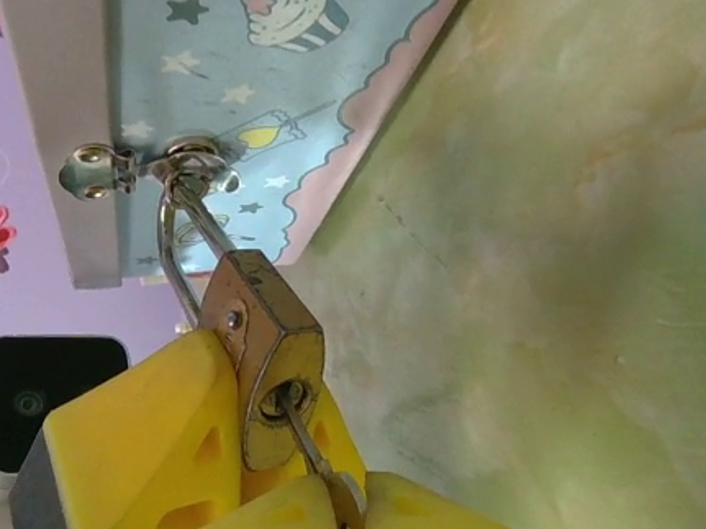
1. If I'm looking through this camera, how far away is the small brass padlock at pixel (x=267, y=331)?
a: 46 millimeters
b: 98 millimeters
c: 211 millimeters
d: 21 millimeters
b: 98 millimeters
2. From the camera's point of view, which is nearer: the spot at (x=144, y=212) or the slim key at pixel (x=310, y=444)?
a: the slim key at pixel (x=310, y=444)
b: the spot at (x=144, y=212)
a: the slim key at pixel (x=310, y=444)
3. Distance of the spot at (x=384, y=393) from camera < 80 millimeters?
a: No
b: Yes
a: No
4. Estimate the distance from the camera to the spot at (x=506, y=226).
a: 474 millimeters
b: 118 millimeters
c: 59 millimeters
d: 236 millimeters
b: 118 millimeters
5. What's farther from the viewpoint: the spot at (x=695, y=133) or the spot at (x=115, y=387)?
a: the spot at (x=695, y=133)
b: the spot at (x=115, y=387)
b: the spot at (x=115, y=387)
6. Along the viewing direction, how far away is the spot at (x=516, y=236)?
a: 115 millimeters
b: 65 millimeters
a: 115 millimeters
